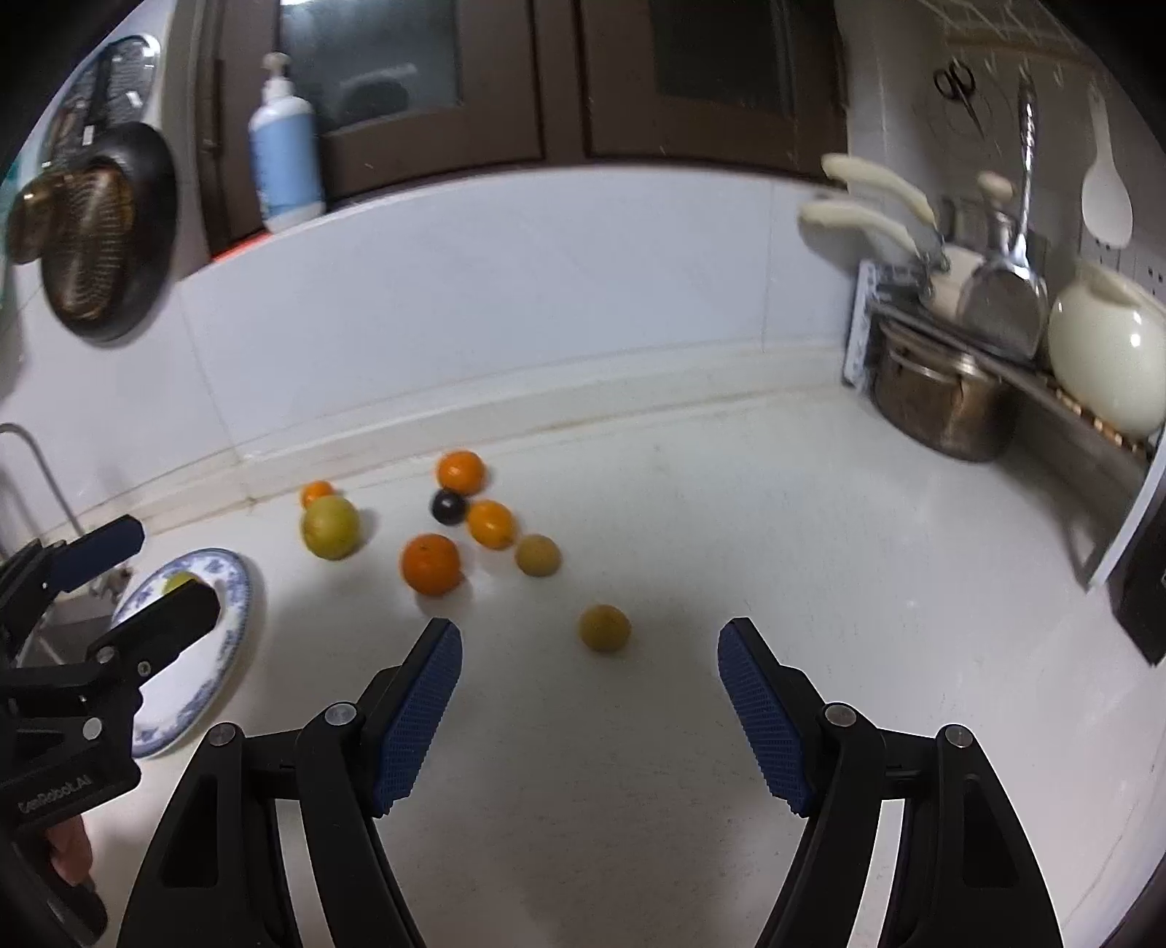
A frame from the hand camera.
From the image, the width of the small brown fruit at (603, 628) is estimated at 30 mm.
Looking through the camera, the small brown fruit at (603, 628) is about 233 mm away.
